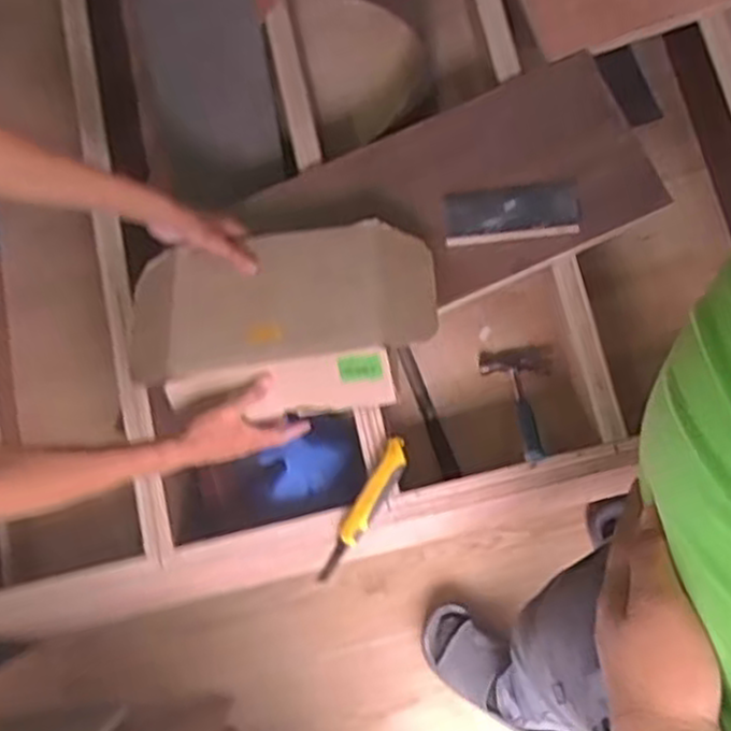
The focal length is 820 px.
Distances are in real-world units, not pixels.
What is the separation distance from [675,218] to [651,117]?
0.512 ft

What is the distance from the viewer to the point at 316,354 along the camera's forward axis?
0.956 m

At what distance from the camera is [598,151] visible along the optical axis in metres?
1.086

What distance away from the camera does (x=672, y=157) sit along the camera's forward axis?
123.6cm

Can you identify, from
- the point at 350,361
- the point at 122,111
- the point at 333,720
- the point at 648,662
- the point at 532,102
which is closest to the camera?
the point at 648,662

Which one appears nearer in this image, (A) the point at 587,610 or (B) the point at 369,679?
(A) the point at 587,610

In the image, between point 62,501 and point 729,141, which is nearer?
point 62,501

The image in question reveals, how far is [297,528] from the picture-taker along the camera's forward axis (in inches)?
41.05

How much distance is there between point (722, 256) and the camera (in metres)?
1.153

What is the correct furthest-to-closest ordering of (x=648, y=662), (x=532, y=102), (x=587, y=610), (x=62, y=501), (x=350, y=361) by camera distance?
(x=532, y=102) → (x=350, y=361) → (x=62, y=501) → (x=587, y=610) → (x=648, y=662)

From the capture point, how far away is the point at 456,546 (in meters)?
1.308

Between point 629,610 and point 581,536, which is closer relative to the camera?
point 629,610

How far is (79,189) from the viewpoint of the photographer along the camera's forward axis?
0.965 meters

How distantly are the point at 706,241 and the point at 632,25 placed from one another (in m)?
0.308

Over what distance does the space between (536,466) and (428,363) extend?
27.2 cm

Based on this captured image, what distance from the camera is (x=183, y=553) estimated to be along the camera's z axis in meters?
1.049

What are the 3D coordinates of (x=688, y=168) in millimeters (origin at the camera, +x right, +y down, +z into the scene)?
(501, -299, 1243)

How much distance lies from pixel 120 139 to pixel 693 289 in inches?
35.66

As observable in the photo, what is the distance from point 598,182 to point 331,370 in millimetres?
429

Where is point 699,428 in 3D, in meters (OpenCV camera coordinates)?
(0.146, 0.028, 0.338)

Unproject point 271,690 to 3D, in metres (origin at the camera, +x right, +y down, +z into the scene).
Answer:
(-0.142, 0.515, 1.272)

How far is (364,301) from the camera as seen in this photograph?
98.5cm

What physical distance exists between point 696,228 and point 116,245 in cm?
79.4
